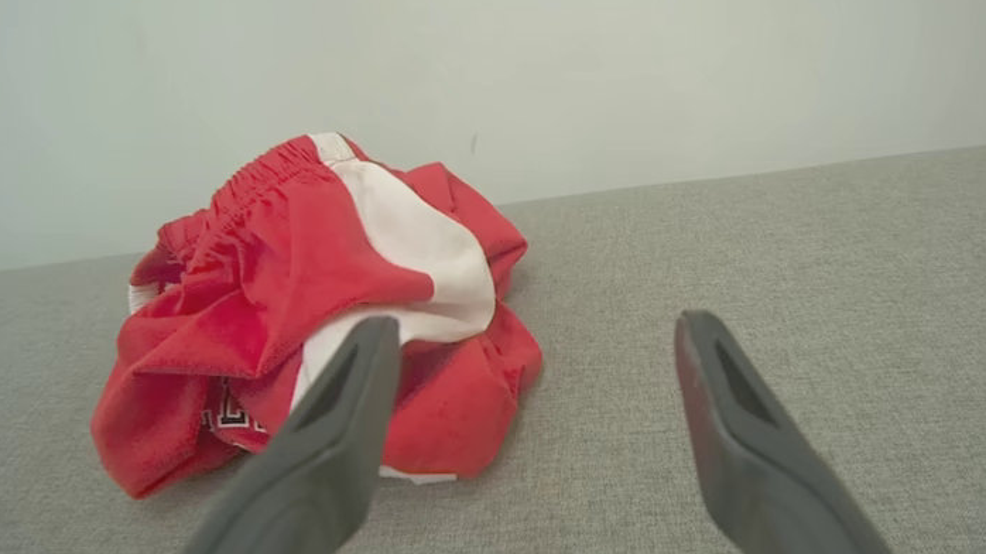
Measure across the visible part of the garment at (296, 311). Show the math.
True size ≈ 13.1 cm
Endpoints: (125, 322), (500, 299)
Apparent size = √((500 − 125)² + (322 − 299)²) = 376 px
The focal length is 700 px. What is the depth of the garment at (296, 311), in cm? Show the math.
Depth = focal length × true size ÷ apparent size = 700 × 13.1 ÷ 376 = 24.4 cm
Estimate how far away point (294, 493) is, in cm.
7.8
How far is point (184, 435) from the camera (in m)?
0.237
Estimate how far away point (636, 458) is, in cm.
24.3
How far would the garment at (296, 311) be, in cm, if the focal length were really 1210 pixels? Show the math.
Depth = focal length × true size ÷ apparent size = 1210 × 13.1 ÷ 376 = 42.2 cm
